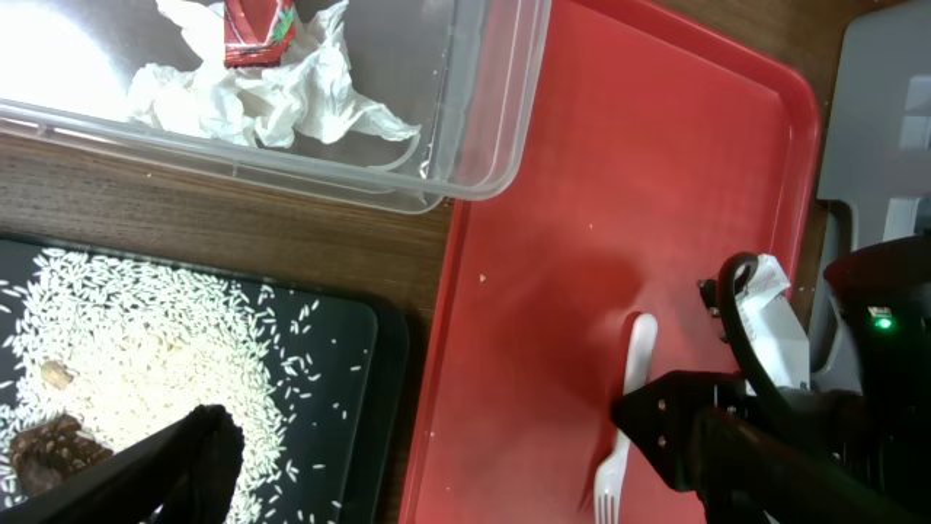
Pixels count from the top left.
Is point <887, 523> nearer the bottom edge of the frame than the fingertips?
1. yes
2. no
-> 1
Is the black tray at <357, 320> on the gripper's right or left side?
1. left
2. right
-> 1
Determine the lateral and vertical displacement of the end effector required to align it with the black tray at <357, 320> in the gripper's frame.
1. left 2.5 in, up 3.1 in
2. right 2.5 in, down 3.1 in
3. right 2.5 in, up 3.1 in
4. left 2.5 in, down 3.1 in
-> 4
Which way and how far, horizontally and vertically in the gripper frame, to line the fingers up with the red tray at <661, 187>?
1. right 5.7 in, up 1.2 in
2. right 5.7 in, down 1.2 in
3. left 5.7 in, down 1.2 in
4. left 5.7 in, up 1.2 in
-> 2
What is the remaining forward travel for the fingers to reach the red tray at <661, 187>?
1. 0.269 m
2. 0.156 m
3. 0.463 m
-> 1
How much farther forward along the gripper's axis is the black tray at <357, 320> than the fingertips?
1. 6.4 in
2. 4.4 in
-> 1
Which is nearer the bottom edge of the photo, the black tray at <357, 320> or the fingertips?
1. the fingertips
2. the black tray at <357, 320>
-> 1
